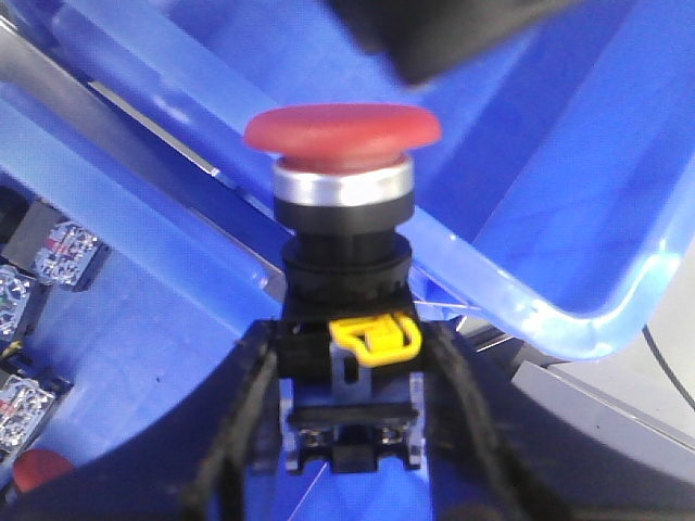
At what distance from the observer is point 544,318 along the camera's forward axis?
16.9 cm

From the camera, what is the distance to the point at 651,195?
19.6 centimetres

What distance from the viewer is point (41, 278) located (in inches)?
10.21

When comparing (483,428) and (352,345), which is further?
(352,345)

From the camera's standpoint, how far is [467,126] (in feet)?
1.119

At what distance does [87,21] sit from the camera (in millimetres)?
166

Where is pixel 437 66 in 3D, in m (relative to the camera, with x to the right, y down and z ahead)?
(0.021, -0.040, 0.126)

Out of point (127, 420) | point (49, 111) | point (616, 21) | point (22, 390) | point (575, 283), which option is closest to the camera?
point (49, 111)

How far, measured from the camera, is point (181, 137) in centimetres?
18.5

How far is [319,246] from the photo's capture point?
111 mm

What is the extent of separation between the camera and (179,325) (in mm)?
293

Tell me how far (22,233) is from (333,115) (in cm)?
21.5

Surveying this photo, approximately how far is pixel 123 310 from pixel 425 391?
22.3cm

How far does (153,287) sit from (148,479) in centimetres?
24.5

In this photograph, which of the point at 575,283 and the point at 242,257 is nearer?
the point at 242,257

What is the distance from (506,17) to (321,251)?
6.9 centimetres

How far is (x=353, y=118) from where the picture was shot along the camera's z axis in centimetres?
10.4

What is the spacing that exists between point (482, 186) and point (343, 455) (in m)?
0.252

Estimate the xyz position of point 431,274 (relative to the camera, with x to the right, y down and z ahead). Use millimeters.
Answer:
(26, 11, 167)

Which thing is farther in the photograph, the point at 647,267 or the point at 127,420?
the point at 127,420

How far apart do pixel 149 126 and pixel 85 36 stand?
12.7 cm

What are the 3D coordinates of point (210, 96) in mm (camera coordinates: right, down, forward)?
(-41, -42, 159)

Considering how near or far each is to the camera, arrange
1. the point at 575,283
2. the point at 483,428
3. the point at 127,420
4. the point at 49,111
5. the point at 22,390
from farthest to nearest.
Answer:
the point at 127,420, the point at 22,390, the point at 575,283, the point at 49,111, the point at 483,428
